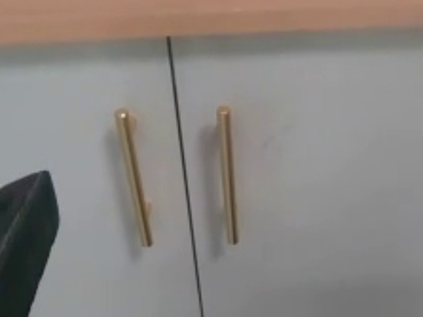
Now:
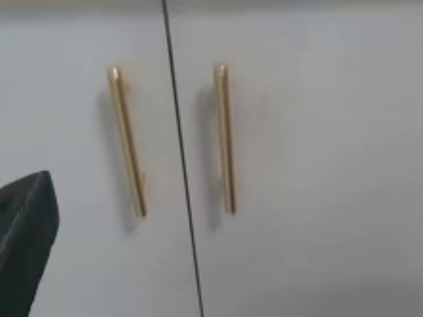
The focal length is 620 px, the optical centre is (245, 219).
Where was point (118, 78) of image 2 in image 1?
[125, 120]
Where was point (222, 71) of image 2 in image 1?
[225, 113]
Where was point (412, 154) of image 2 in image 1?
[407, 186]
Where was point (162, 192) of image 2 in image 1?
[166, 221]
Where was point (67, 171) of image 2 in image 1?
[76, 202]
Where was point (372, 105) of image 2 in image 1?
[368, 141]
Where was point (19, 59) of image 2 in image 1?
[32, 100]
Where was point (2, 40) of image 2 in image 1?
[16, 83]
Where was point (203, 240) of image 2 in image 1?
[206, 264]
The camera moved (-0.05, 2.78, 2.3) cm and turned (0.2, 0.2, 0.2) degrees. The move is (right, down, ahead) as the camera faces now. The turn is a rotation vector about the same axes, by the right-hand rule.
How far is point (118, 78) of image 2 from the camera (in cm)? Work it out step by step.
Same point in image 1: (125, 120)
Lens distortion: small
Without the rotation = (125, 120) rotated by (-0.2, -0.2, -0.2) degrees = (122, 123)
Parallax in y = 123 - 78 = 45 px
Pixels from centre = 123 - 219 = -96 px
Depth = (focal length * move down - pixels from centre * move ahead) / parallax = (620 * 2.78 - (-96) * 2.3) / 45 = (1723.6 - (-220.8)) / 45 = 1944.4 / 45 = 43.2 cm
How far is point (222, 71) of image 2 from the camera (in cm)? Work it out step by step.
Same point in image 1: (225, 113)
Lens distortion: small
Without the rotation = (225, 113) rotated by (-0.2, -0.2, -0.2) degrees = (222, 115)
Parallax in y = 115 - 71 = 44 px
Pixels from centre = 115 - 219 = -104 px
Depth = (focal length * move down - pixels from centre * move ahead) / parallax = (620 * 2.78 - (-104) * 2.3) / 44 = (1723.6 - (-239.2)) / 44 = 1962.8 / 44 = 44.6 cm
